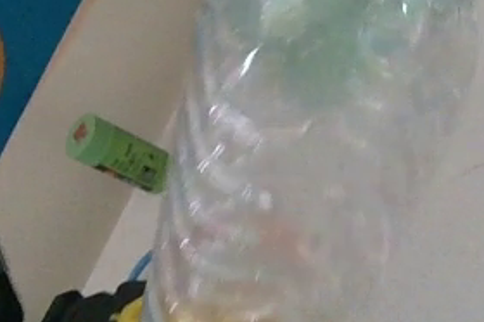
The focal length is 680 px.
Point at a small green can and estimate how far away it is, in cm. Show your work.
Location: (97, 141)
Opposite edges: (110, 173), (129, 132)
Size in pixels = √((129 − 110)² + (173 − 132)²) = 45 px
True size ≈ 4.6 cm
Depth = focal length × true size / size in pixels = 680 × 4.6 / 45 = 69.5 cm
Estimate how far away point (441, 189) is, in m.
0.51
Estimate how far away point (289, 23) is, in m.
0.13
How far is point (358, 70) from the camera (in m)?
0.14
